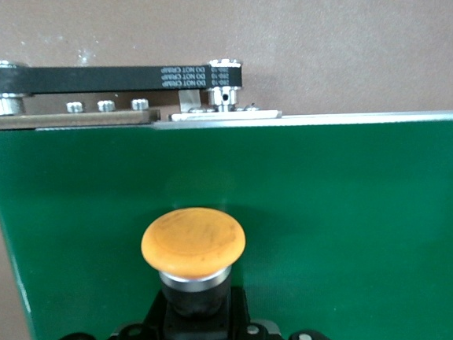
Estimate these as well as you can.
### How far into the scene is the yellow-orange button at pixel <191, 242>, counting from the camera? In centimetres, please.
Approximately 11.6 centimetres.

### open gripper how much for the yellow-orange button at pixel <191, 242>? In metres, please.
Approximately 0.040 metres.

